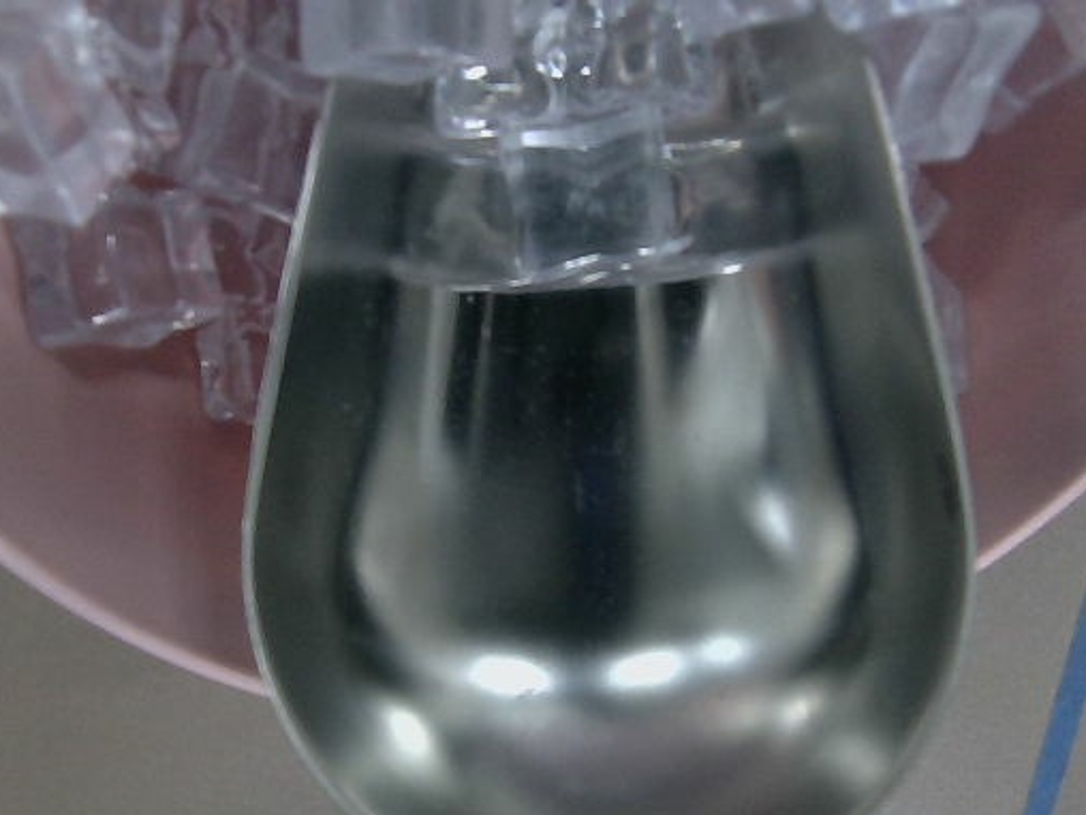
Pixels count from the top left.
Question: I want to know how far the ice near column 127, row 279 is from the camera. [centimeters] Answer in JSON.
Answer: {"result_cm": 15.6}

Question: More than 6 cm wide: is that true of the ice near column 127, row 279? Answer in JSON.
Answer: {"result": false}

